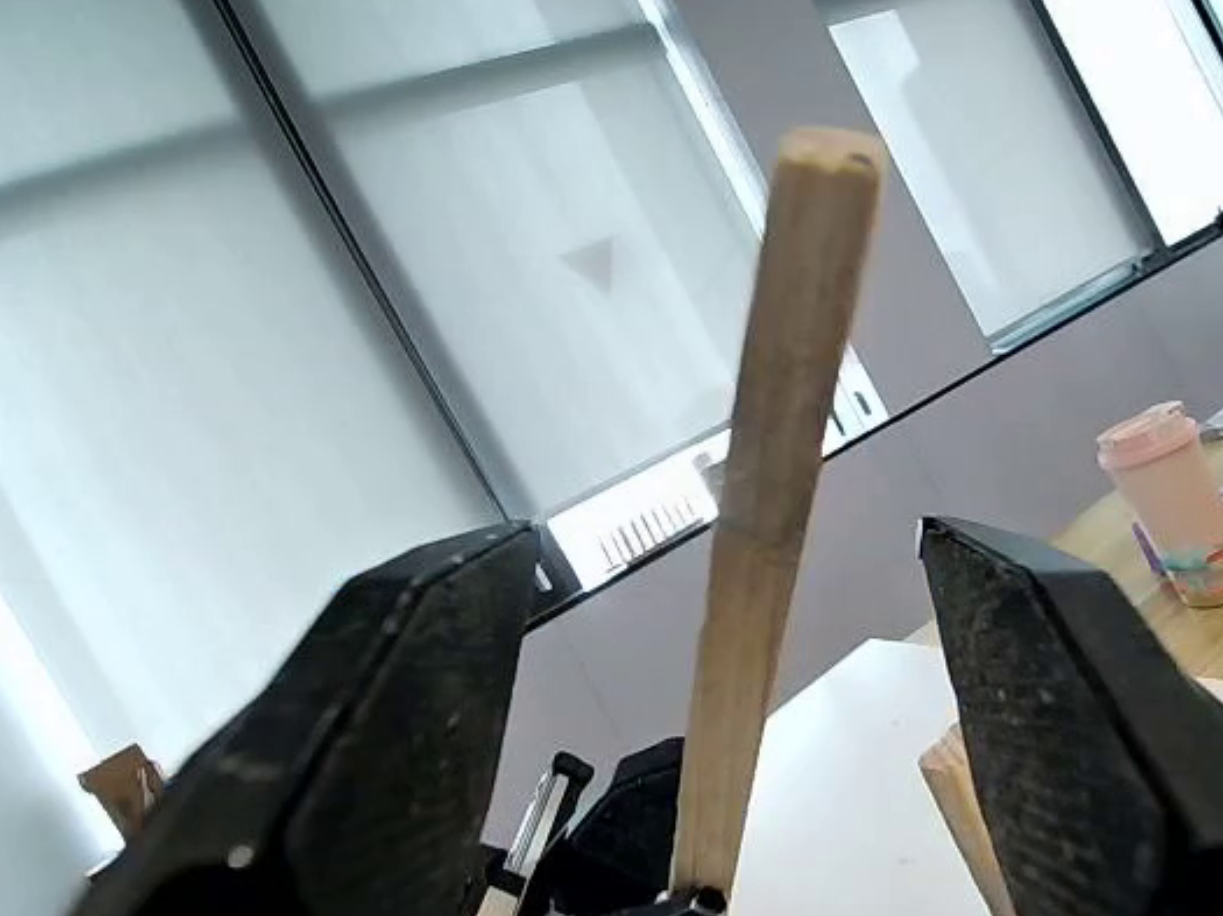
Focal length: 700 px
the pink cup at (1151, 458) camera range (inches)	25.9
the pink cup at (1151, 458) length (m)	0.192
